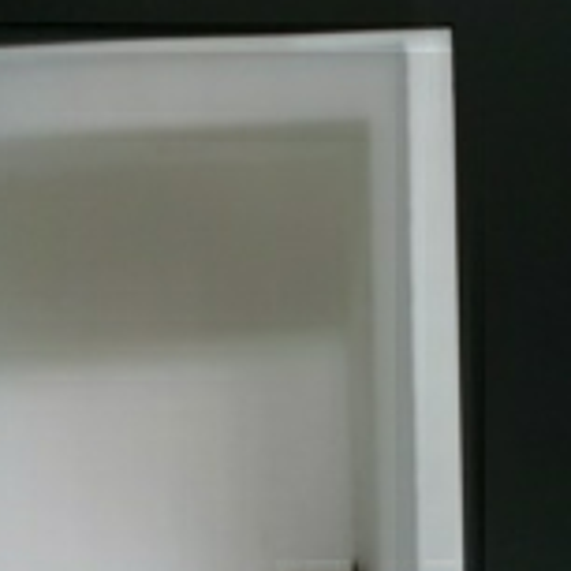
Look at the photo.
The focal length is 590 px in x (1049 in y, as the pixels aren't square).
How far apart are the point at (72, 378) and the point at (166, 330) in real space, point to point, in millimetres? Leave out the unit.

22

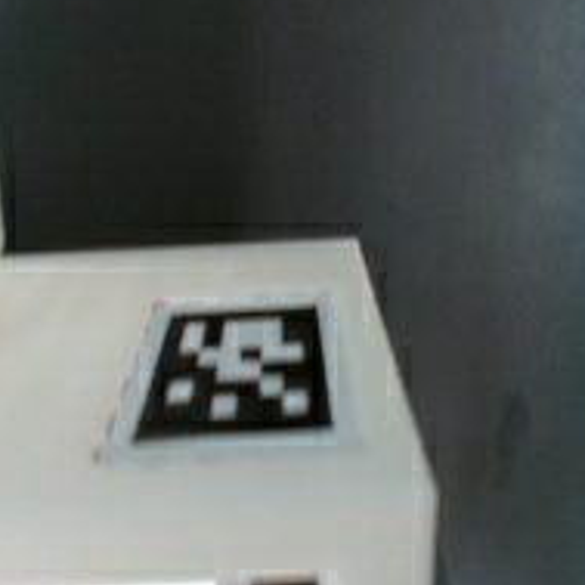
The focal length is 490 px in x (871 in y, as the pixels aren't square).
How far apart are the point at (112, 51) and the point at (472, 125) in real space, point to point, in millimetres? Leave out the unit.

78

